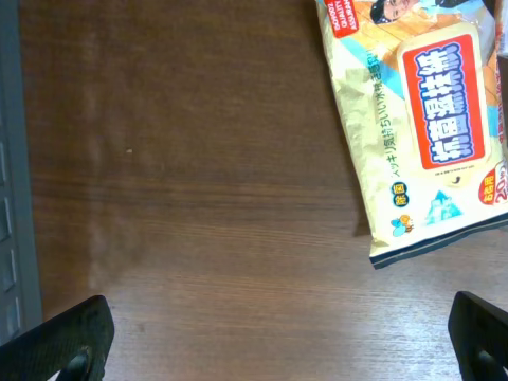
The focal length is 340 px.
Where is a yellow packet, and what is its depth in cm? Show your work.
Location: (411, 48)
Edges: (346, 134), (500, 103)
Span in pixels = √((500 - 346)² + (134 - 103)²) = 157 px
Physical span ≈ 10.6 cm
Distance from the camera = focal length · physical span / span in pixels = 340 · 10.6 / 157 = 23.0 cm
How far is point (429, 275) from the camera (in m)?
0.309
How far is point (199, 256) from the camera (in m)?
0.293
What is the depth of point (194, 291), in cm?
30.1
